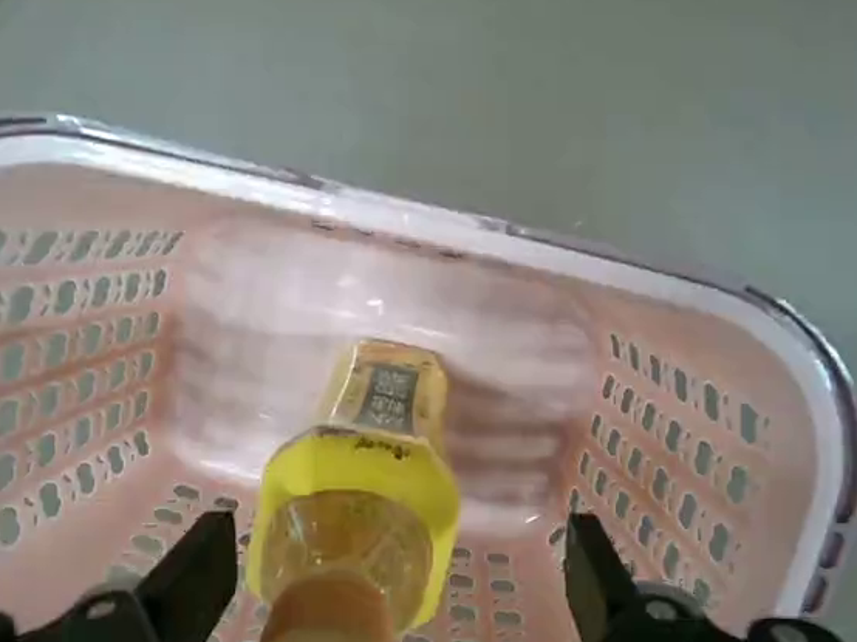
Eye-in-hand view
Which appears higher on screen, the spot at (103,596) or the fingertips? The fingertips.
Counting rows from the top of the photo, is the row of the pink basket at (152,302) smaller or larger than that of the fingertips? Smaller.
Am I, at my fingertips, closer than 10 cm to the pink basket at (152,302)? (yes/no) No.
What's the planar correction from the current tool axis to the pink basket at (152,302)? Left by 13.9 cm, up by 4.6 cm.
